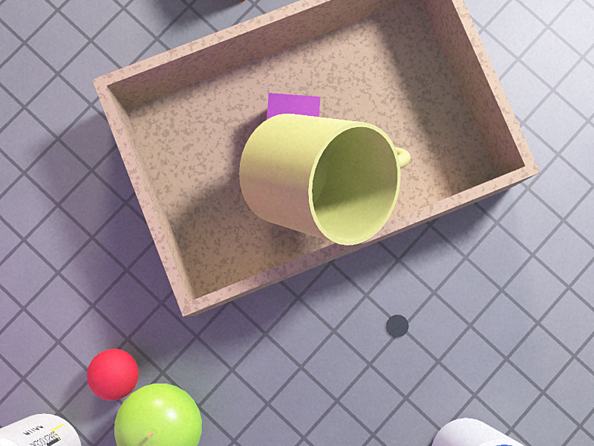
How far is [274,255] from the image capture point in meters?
0.646

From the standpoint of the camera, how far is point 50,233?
0.648m

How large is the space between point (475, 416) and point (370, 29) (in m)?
0.352

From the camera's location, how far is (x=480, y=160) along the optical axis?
65.9cm

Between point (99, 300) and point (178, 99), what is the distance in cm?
18.9

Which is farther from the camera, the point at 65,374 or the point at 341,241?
the point at 65,374

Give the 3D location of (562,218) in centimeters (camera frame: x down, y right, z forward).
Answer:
(-0.4, 23.4, 65.7)

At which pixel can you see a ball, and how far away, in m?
(112,375), 0.595 m

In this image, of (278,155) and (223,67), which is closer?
(278,155)

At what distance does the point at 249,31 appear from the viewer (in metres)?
0.596

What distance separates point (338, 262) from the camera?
650 mm

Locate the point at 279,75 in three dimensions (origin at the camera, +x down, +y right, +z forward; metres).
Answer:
(-0.132, -0.016, 0.665)

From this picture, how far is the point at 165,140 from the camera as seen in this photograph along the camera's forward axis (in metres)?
0.656

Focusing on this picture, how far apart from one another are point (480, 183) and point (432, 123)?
6.8cm

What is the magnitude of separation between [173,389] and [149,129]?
22.6 cm

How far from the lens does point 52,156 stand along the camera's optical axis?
65.6cm

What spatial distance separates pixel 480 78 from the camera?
605 millimetres
